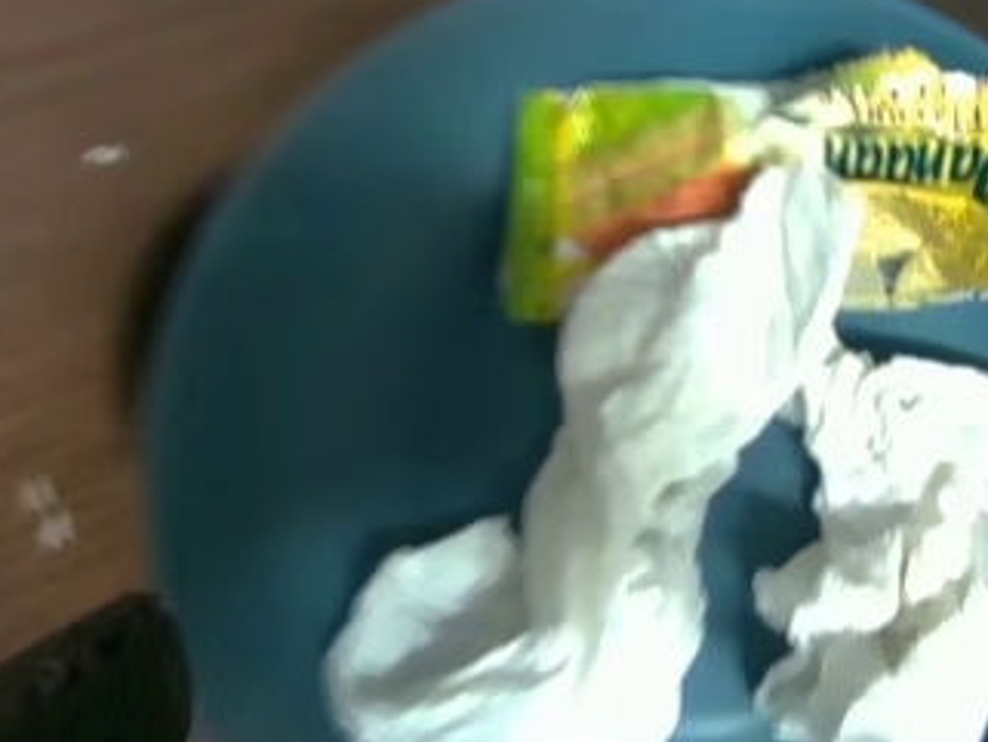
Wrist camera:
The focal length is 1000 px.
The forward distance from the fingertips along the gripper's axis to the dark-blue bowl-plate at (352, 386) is eleven centimetres.
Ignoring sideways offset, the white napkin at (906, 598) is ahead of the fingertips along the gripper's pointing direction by eight centimetres.
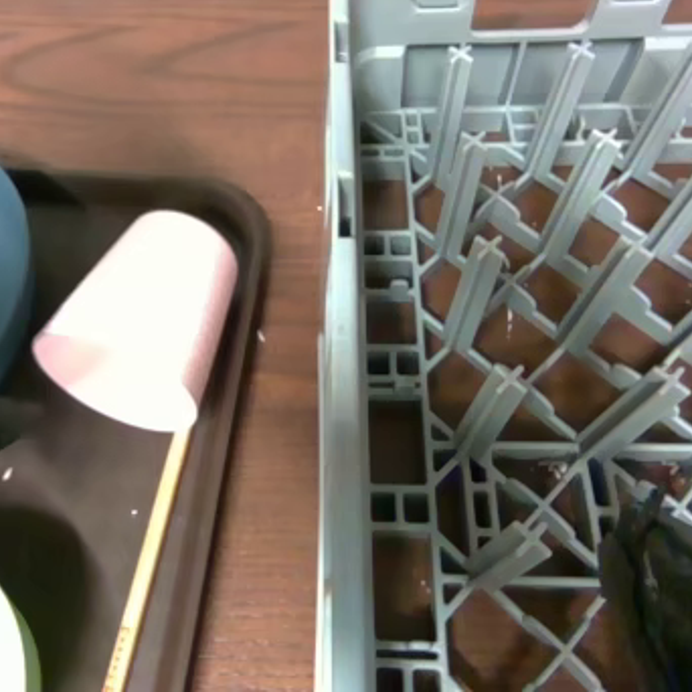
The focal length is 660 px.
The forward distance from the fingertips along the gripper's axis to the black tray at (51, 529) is sixteen centimetres.
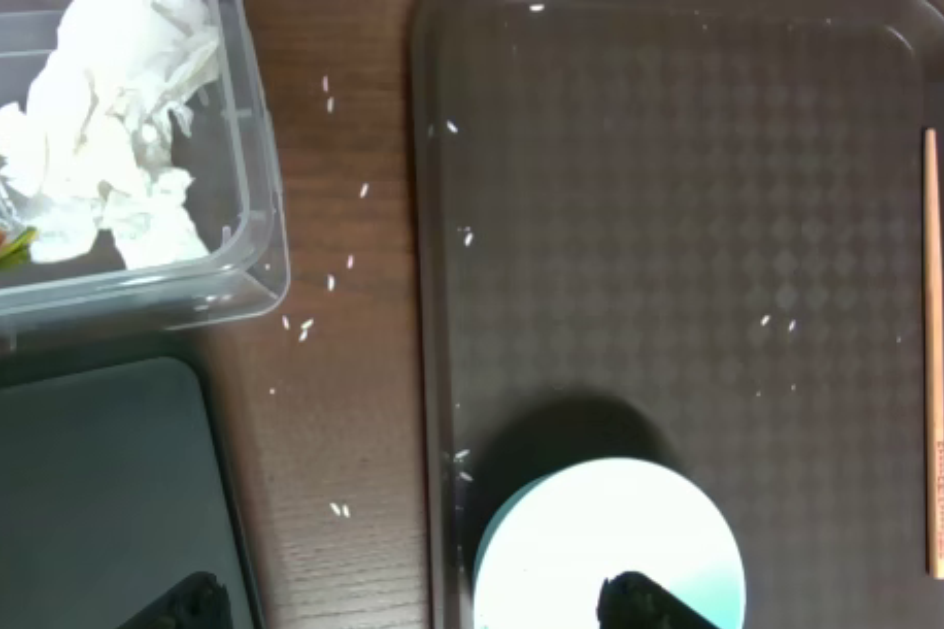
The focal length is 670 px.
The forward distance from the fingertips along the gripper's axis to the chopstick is twenty-six centimetres.
